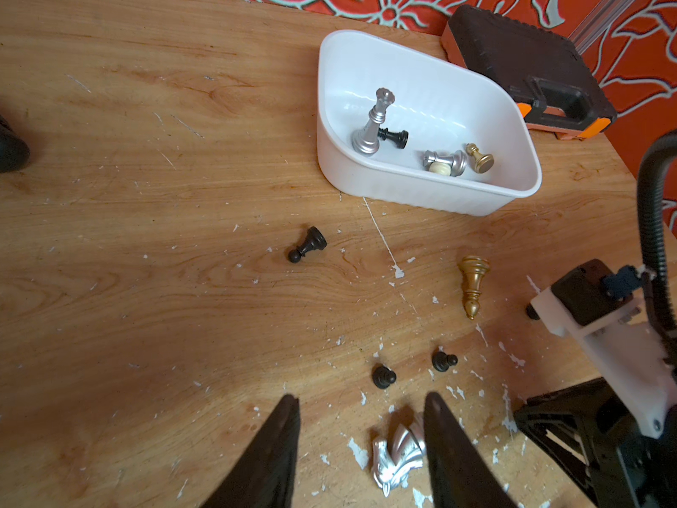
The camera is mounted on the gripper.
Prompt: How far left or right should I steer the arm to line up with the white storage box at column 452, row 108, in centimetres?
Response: Looks like 12.1 centimetres to the right.

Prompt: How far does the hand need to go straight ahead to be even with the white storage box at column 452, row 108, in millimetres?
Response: 344 millimetres forward.

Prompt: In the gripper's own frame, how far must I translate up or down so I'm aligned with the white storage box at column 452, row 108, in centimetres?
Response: Go 7.0 centimetres up.

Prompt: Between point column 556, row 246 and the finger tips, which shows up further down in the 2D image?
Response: The finger tips are further down in the 2D image.

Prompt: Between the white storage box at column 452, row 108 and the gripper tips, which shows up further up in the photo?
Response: In the photo, the white storage box at column 452, row 108 appears further up.

